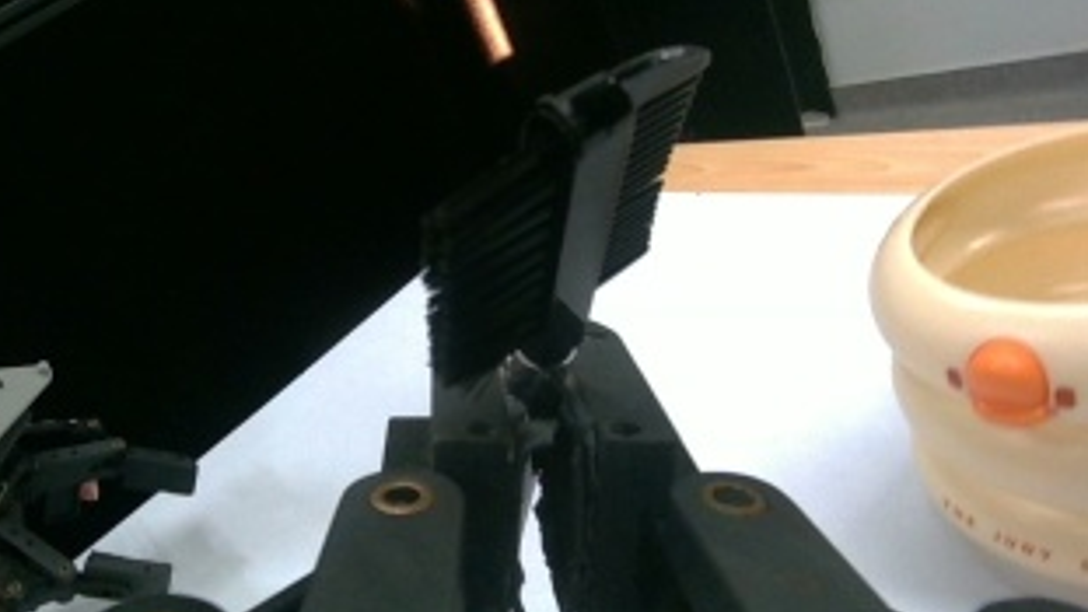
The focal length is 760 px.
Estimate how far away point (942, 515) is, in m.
0.25
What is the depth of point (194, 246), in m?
1.13
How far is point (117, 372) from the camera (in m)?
1.10
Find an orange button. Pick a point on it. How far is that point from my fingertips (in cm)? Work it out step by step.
Where the fingertips would meet: at (509, 403), depth: about 11.2 cm
Orange button: at (1009, 379), depth: about 16.9 cm
Ahead = object depth - fingertip depth = 16.9 - 11.2 = 5.7 cm
Right of the fingertips: about 11.7 cm
Down from the fingertips: about -0.1 cm
Straight-line distance = sqrt(ahead^2 + right^2 + down^2) = sqrt(5.7^2 + 11.7^2 + (-0.1)^2) = 13.0 cm
